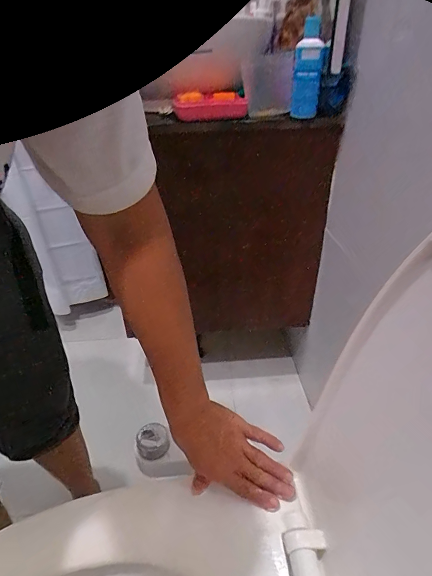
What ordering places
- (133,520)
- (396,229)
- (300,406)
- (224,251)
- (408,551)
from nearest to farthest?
(408,551)
(133,520)
(396,229)
(224,251)
(300,406)

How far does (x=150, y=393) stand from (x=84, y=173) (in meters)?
1.005

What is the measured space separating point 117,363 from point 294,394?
59.0 cm

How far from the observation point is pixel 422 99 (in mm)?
450

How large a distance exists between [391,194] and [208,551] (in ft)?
1.737

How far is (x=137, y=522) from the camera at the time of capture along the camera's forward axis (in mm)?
417

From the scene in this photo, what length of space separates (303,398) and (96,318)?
0.730 meters

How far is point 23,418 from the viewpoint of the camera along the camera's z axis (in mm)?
594

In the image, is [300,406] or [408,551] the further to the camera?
[300,406]

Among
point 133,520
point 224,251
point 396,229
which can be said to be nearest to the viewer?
point 133,520

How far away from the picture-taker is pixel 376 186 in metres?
0.614

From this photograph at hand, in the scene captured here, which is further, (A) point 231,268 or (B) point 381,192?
(A) point 231,268

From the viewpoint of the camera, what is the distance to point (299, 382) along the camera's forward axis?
117.8cm

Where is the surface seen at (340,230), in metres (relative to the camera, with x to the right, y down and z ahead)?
(0.287, -0.132, 0.842)

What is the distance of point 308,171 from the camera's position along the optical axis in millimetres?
783

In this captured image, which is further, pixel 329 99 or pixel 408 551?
pixel 329 99

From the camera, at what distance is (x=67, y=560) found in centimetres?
38.8

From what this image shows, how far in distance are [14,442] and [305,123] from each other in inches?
31.85

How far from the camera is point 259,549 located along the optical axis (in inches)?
14.91

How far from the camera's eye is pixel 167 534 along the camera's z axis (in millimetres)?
409

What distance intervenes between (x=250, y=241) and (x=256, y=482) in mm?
580

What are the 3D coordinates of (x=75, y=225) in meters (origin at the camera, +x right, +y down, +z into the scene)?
(-0.489, -0.219, 1.272)

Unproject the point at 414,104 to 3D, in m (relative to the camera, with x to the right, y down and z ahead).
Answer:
(0.257, -0.237, 0.471)
